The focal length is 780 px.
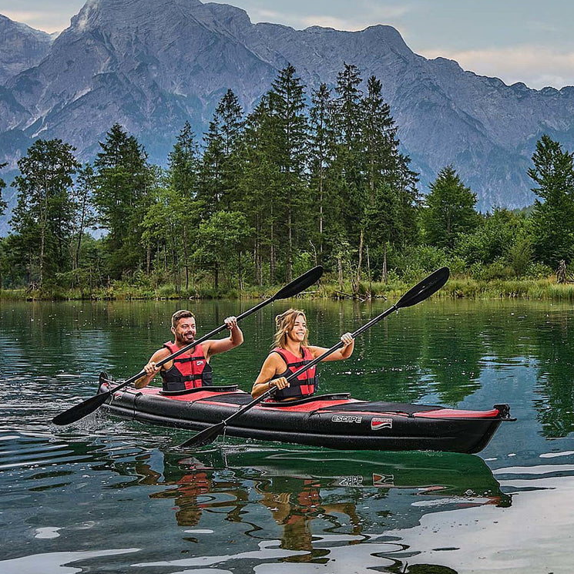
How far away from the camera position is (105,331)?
23869 millimetres

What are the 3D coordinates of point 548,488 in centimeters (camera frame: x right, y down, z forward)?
(217, 167, 647)

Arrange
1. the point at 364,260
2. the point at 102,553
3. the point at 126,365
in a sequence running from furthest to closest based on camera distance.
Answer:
the point at 364,260 → the point at 126,365 → the point at 102,553

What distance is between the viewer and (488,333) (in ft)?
64.1

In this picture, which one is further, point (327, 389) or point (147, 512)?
point (327, 389)

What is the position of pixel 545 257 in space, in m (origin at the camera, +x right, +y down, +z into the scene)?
(15.91, -1.80, 48.22)

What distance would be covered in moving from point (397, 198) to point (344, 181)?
599cm

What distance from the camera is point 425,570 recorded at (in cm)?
470

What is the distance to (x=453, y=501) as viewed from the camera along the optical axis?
20.4ft

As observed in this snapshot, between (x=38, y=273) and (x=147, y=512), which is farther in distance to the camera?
(x=38, y=273)

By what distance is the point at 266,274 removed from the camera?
54.4 meters

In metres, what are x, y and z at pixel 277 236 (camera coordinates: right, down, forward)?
(-0.63, -3.43, 53.49)

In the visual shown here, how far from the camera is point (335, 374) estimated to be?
13.7m

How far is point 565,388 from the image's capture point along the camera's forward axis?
1143 cm

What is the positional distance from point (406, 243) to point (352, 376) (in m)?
42.0

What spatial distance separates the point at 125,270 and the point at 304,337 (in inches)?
2124

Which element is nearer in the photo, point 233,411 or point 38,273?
point 233,411

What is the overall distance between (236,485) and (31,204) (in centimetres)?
5752

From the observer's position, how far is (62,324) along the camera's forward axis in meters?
27.4

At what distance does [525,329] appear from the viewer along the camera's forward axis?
20513 millimetres

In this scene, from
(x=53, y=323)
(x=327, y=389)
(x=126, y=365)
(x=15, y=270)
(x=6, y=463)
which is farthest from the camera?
(x=15, y=270)

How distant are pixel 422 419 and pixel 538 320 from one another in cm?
1707

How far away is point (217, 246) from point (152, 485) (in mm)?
44694
